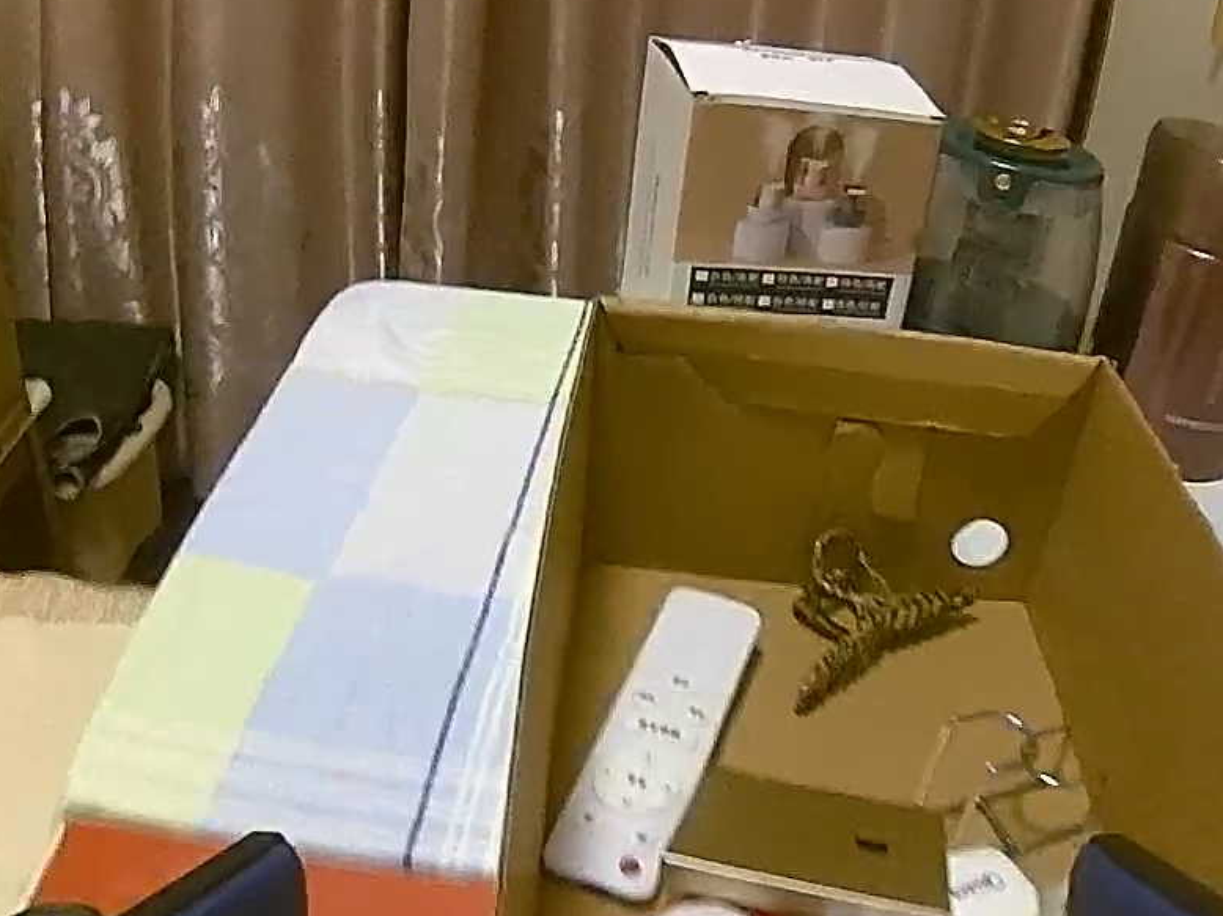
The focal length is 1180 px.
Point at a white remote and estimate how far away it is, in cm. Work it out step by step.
Position in the image: (656, 742)
Edges: (604, 720), (708, 763)
Size in the image = sqrt((708 - 604)^2 + (763 - 720)^2) = 113 px
True size ≈ 4.1 cm
Depth = focal length * true size / size in the image = 1180 * 4.1 / 113 = 42.8 cm
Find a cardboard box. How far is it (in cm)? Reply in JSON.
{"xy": [830, 139], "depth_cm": 54.9}
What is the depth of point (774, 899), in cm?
33.6
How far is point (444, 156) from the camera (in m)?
1.405
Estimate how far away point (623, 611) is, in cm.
49.7
